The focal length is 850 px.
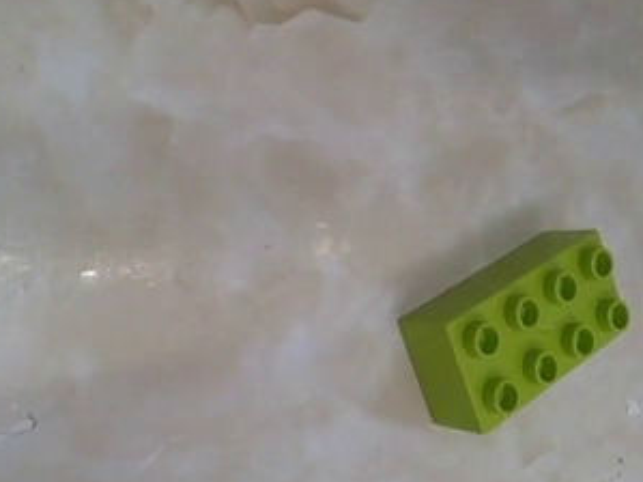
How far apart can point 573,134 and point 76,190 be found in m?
0.16

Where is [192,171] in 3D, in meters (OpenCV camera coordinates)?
(-0.031, -0.017, 0.200)

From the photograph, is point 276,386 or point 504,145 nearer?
point 276,386

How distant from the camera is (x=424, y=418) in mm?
237

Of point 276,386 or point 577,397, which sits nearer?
point 276,386

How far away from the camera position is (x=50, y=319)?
0.18 metres

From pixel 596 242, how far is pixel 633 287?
0.05 metres

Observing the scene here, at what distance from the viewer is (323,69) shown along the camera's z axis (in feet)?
0.73

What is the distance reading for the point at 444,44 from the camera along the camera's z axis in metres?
0.25

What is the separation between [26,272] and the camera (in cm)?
17.7

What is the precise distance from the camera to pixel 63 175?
0.597ft

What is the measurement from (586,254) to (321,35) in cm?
9.6

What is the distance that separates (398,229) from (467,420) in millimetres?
53

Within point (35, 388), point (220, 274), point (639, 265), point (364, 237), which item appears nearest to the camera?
point (35, 388)

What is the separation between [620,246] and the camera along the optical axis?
0.938ft

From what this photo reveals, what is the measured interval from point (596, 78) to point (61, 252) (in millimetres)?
186

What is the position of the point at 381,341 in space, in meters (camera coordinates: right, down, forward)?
(0.016, 0.027, 0.230)

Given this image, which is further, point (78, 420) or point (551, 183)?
point (551, 183)

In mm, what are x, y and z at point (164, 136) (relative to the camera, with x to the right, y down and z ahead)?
(-37, -24, 196)

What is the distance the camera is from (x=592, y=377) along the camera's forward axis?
0.28m

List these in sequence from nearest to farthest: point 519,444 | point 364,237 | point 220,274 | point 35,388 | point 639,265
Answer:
1. point 35,388
2. point 220,274
3. point 364,237
4. point 519,444
5. point 639,265

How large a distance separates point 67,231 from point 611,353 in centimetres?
18.2

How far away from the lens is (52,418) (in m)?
0.18
